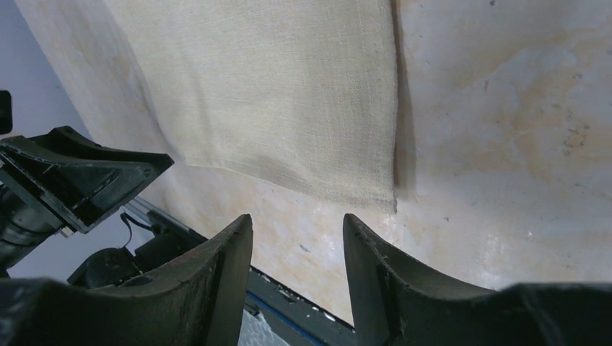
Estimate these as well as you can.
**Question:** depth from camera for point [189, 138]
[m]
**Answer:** 0.316 metres

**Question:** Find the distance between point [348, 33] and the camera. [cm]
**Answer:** 14.7 centimetres

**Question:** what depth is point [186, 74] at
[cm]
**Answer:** 26.2 centimetres

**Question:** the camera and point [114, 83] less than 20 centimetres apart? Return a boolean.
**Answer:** false

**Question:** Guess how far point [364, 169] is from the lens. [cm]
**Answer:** 17.9 centimetres

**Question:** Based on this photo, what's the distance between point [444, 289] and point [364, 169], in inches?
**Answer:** 4.7 inches

